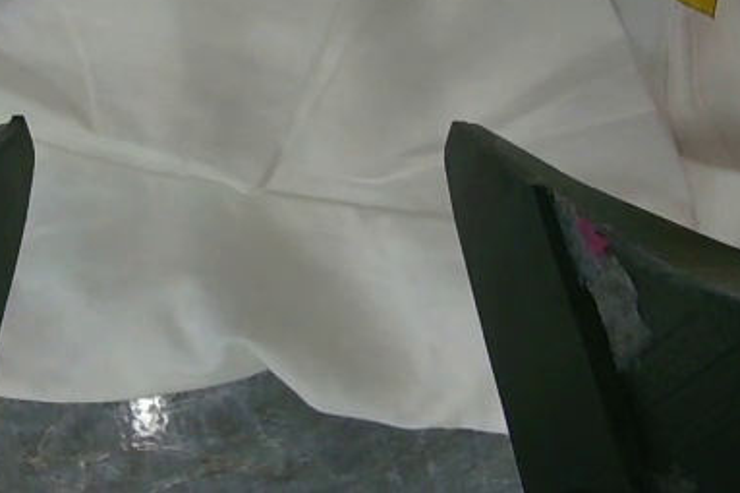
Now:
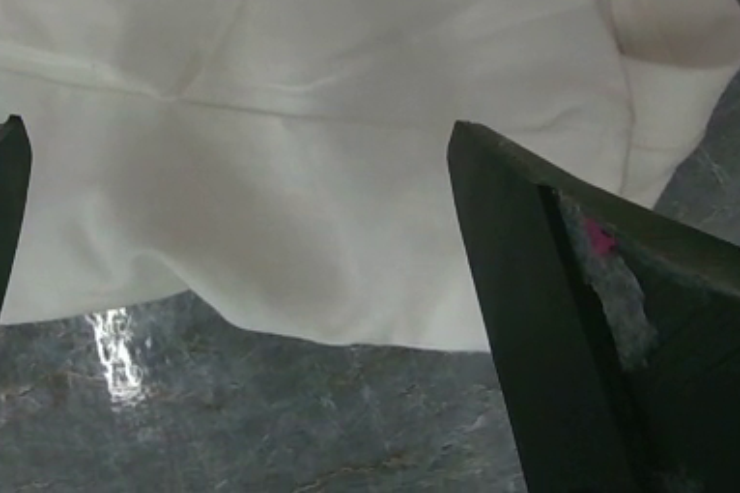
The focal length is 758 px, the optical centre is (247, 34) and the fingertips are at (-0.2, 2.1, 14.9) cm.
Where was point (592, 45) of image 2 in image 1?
[654, 149]
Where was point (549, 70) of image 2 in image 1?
[614, 174]
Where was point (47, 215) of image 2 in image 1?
[140, 300]
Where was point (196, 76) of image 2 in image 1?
[277, 168]
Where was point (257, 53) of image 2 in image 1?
[335, 148]
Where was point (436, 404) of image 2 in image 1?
[498, 482]
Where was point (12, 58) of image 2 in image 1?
[106, 150]
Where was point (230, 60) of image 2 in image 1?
[309, 154]
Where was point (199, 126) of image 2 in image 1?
[280, 216]
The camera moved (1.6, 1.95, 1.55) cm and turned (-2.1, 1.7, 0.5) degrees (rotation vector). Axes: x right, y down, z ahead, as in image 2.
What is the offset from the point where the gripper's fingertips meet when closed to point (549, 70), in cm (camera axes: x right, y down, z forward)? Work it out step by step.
Same point in image 1: (614, 174)
Lens distortion: small
With the camera's turn undone = (614, 174) rotated by (2.1, -1.7, -0.5) degrees = (586, 141)
Disparity in y = 141 − 70 = 71 px
Pixels from centre = 141 − 34 = 107 px
Depth = (focal length × move down − pixels from centre × move ahead) / disparity = (758 × 1.95 − 107 × 1.55) / 71 = (1478.1 − 165.85) / 71 = 1312.25 / 71 = 18.5 cm
Right of the camera = (x − centre x) × depth / focal length = (549 − 247) × 18.5 / 758 = 7.4 cm
Down from the camera = (y − centre y) × depth / focal length = (70 − 34) × 18.5 / 758 = 0.9 cm
Offset = (right, down, depth) − fingertips = (7.4, 0.9, 18.5) − (-0.2, 2.1, 14.9) = (7.6, -1.2, 3.6) cm
Is that point where the fingertips would close? no
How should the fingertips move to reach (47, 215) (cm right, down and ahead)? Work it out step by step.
Same point in image 1: (140, 300)
Lens distortion: small
With the camera's turn undone = (140, 300) rotated by (2.1, -1.7, -0.5) degrees = (121, 271)
Disparity in x = 121 − 47 = 74 px
Pixels from centre = 121 − 247 = -126 px
Depth = (focal length × move right − pixels from centre × move ahead) / disparity = (758 × 1.6 − (-126) × 1.55) / 74 = (1212.8 − (-195.3)) / 74 = 1408.1 / 74 = 19.0 cm
Right of the camera = (x − centre x) × depth / focal length = (47 − 247) × 19.0 / 758 = -5.0 cm
Down from the camera = (y − centre y) × depth / focal length = (215 − 34) × 19.0 / 758 = 4.5 cm
Offset = (right, down, depth) − fingertips = (-5.0, 4.5, 19.0) − (-0.2, 2.1, 14.9) = (-4.8, 2.4, 4.1) cm
Is that point where the fingertips would close? no
